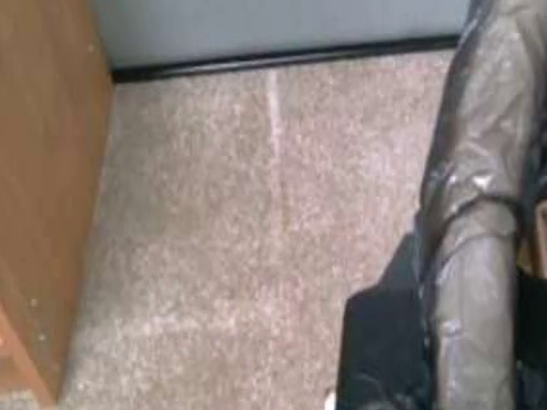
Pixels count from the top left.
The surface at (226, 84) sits 0.73 m from the camera.
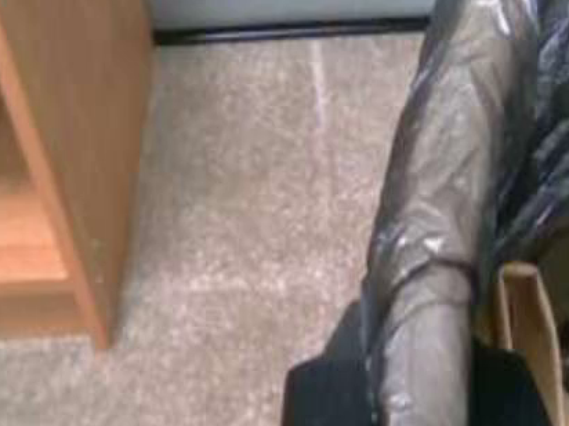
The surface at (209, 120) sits 0.73 m from the camera.
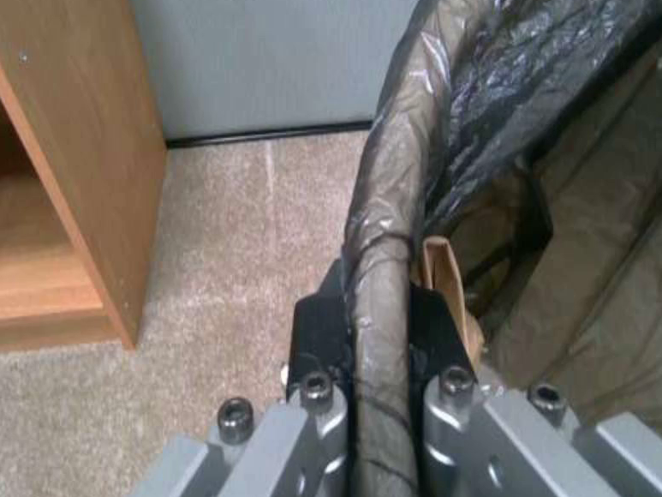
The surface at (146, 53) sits 0.63 m from the camera.
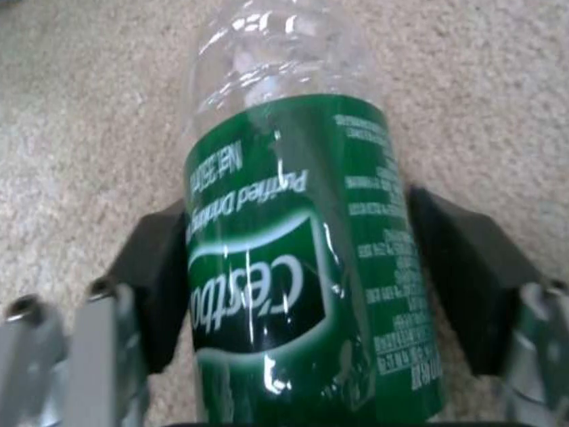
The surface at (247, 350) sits 0.09 m from the camera.
